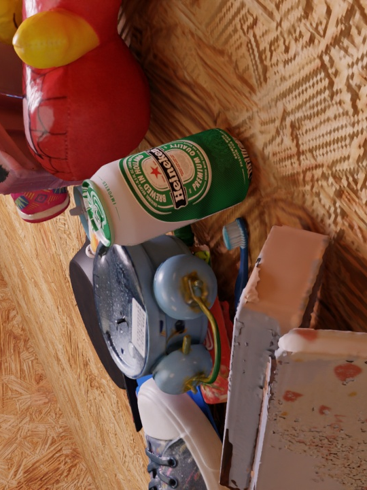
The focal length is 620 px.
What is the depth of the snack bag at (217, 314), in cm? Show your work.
Edges: (189, 225), (211, 404)
Actual span: about 14.8 cm
Apparent span = sqrt((211 - 189)^2 + (404 - 225)^2) = 180 px
Depth = focal length * actual span / apparent span = 620 * 14.8 / 180 = 51.0 cm
